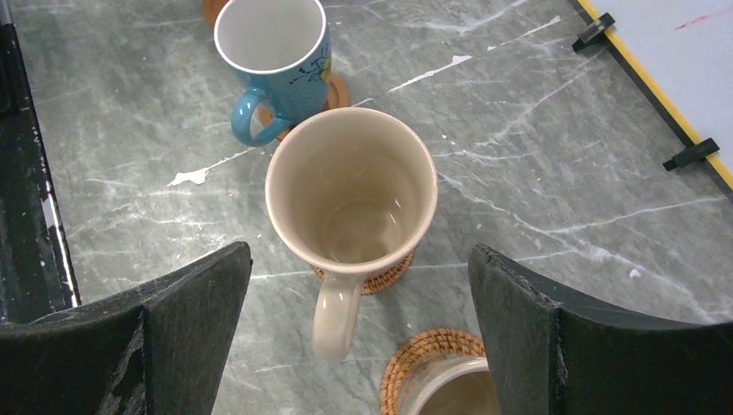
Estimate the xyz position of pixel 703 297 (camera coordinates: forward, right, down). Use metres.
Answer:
(0.322, 0.286, 0.080)

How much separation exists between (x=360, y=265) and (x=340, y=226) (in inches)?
5.53

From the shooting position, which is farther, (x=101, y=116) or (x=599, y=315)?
(x=101, y=116)

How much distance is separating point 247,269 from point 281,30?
0.237 meters

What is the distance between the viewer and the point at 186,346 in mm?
100

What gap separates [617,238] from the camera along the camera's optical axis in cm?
33.7

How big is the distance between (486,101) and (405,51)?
0.328 feet

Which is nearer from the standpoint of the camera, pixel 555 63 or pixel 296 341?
pixel 296 341

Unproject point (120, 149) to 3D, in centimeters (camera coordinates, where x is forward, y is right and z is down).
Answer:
(36.6, -24.9, -5.6)

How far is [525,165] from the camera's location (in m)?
0.358

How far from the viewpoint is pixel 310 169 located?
0.237 metres

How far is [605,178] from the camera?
353 millimetres

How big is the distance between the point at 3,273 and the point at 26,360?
1.296 ft

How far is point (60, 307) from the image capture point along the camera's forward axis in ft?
1.059

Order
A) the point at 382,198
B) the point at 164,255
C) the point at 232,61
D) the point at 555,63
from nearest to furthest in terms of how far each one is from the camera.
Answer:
the point at 232,61, the point at 382,198, the point at 164,255, the point at 555,63

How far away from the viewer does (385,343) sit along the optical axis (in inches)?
12.35

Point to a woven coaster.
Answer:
(433, 350)

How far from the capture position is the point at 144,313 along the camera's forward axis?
0.271 feet
